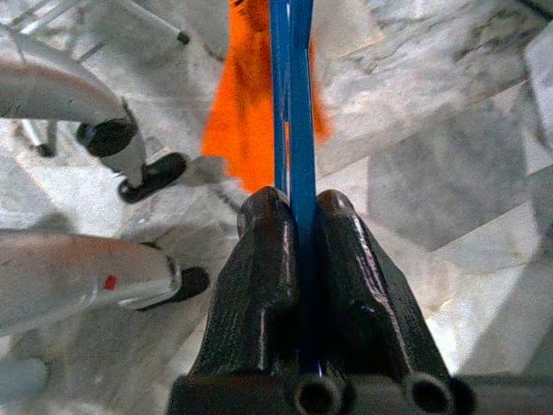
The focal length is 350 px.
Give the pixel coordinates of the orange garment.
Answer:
[250,105]

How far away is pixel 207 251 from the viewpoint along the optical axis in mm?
842

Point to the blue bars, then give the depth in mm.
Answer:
[292,105], 88 mm

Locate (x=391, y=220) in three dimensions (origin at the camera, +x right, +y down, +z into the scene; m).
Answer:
(0.288, 0.044, 0.886)

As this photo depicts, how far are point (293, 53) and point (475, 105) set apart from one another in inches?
40.94

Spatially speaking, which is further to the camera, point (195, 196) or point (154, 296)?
point (195, 196)

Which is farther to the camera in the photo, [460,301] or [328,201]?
[460,301]

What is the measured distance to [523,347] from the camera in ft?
2.76

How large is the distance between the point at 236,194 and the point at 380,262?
0.82m

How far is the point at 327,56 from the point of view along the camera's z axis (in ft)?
3.21

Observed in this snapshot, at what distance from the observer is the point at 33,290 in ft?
0.88

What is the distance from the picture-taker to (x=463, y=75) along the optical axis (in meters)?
0.97

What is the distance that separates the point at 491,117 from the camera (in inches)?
37.32

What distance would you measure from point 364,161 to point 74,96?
2.240ft

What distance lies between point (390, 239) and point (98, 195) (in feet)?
2.42

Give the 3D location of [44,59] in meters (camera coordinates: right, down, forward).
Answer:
(-0.253, -0.155, 0.377)

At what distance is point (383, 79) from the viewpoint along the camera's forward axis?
3.170ft

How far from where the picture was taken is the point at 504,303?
0.86 metres
